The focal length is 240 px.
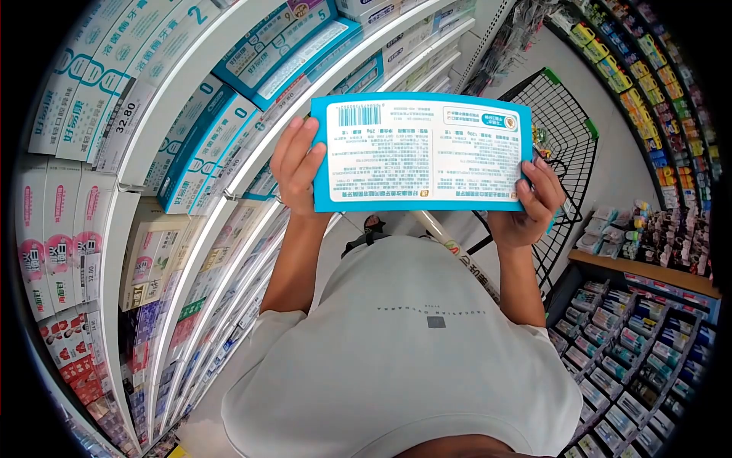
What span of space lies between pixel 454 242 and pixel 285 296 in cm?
31.7

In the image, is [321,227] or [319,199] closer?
[319,199]

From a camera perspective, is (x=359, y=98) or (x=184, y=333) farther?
(x=184, y=333)

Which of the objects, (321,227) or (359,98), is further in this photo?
(321,227)

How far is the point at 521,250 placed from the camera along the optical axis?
0.28 m

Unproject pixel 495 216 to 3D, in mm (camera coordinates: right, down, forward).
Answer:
(148, -20, 251)

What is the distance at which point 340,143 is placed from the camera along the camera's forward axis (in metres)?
0.20

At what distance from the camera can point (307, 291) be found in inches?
13.64

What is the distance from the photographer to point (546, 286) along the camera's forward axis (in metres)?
1.36

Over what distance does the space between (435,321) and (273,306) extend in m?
0.23

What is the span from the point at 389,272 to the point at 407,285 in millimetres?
41

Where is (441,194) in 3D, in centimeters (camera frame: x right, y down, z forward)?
(6.3, -3.6, 20.5)

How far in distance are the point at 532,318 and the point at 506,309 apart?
0.05 meters

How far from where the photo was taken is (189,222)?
313mm

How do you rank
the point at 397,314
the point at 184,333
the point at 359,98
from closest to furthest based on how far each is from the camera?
the point at 359,98 < the point at 397,314 < the point at 184,333

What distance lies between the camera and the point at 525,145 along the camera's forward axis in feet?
0.60

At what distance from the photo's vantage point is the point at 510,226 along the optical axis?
0.765 feet

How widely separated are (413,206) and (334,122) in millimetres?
106

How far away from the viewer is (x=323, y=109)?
7.39 inches

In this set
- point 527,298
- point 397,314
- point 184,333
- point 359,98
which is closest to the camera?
point 359,98

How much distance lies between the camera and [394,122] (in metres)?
0.19

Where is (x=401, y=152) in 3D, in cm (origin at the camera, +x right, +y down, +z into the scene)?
(2.6, -7.1, 19.6)

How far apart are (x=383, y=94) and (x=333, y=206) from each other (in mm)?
112
